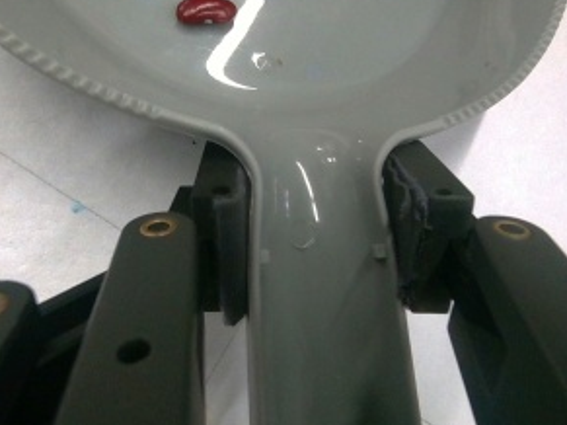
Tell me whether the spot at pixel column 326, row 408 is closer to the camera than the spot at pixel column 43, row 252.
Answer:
Yes
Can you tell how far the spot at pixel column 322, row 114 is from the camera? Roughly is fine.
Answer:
Around 11cm
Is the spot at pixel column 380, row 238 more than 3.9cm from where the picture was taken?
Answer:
Yes
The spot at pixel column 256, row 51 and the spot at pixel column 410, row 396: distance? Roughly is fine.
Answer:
Around 9cm
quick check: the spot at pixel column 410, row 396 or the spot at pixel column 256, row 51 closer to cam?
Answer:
The spot at pixel column 410, row 396
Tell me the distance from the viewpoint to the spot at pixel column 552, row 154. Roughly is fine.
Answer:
Around 14cm
